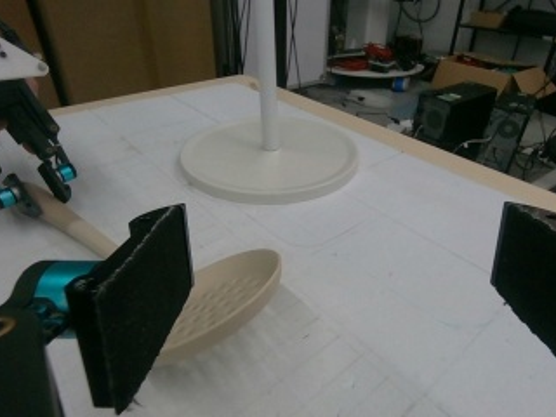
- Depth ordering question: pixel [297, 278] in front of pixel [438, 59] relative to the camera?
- Yes.
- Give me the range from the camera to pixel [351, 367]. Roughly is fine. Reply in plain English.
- Approximately 0.22 m.
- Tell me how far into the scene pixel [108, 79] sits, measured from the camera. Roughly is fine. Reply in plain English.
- 1.88 m from the camera.
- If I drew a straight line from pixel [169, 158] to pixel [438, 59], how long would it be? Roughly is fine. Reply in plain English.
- Best guess: 2.90 m.
